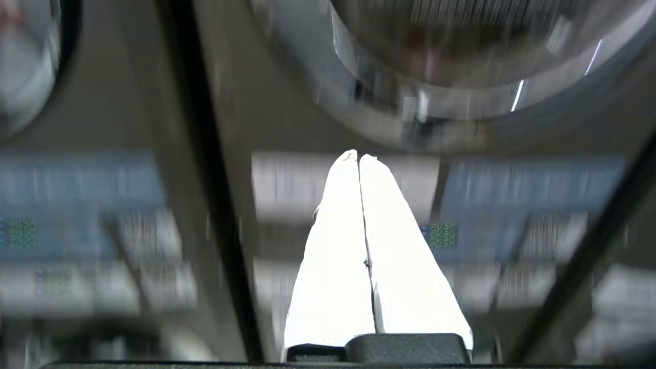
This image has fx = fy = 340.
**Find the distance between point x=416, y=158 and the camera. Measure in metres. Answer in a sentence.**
Judging by eye, point x=416, y=158 is 0.505 meters from the camera.

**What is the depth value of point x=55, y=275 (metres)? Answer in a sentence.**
In camera coordinates, point x=55, y=275 has a depth of 0.657 meters.

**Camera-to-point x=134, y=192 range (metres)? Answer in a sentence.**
Looking through the camera, point x=134, y=192 is about 0.546 meters away.

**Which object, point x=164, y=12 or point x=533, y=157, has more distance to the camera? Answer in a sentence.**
Seen from the camera, of point x=164, y=12 and point x=533, y=157 the further one is point x=533, y=157.

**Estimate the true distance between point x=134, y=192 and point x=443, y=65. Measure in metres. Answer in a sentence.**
Between point x=134, y=192 and point x=443, y=65, the distance is 0.500 meters.

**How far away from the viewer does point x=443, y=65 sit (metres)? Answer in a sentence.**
From the lens, point x=443, y=65 is about 0.429 meters away.

